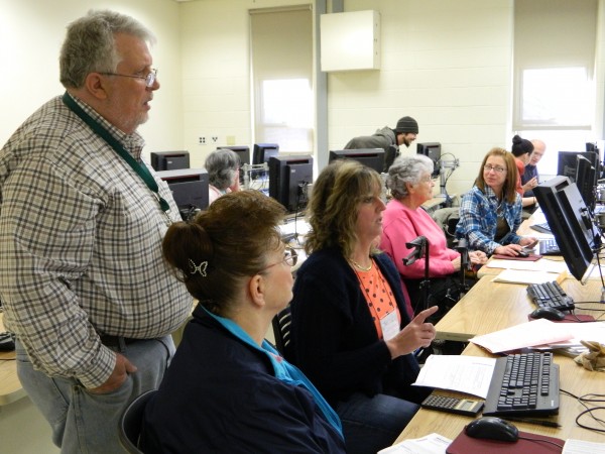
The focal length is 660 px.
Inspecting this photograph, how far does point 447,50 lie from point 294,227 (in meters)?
3.95

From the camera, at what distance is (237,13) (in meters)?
8.58

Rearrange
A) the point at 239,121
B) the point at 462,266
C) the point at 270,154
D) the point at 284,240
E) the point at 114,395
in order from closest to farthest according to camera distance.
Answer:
the point at 284,240 → the point at 114,395 → the point at 462,266 → the point at 270,154 → the point at 239,121

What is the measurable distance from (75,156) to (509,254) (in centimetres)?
272

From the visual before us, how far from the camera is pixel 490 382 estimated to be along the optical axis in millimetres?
1772

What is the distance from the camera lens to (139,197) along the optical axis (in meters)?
1.73

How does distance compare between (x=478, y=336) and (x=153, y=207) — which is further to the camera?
(x=478, y=336)

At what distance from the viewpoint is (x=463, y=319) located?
2.44 m

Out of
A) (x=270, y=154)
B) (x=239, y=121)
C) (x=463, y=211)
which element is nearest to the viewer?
(x=463, y=211)

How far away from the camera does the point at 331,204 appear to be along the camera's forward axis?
2244mm

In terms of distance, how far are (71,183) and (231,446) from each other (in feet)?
2.57

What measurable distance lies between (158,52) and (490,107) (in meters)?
4.17

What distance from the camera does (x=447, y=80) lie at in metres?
7.67

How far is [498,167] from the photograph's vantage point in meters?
4.14

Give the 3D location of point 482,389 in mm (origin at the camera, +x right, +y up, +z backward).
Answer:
(475, -430, -1731)

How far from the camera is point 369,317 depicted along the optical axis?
2129 mm

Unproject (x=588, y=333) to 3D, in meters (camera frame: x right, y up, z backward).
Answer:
(0.93, -0.35, -2.14)

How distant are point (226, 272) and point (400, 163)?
8.05 feet

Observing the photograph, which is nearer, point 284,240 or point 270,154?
point 284,240

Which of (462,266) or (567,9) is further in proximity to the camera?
(567,9)

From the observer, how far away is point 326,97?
8258mm

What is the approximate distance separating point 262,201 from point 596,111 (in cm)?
683

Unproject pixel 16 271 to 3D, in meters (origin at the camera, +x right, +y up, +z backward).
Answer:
(-0.65, -0.10, -1.48)
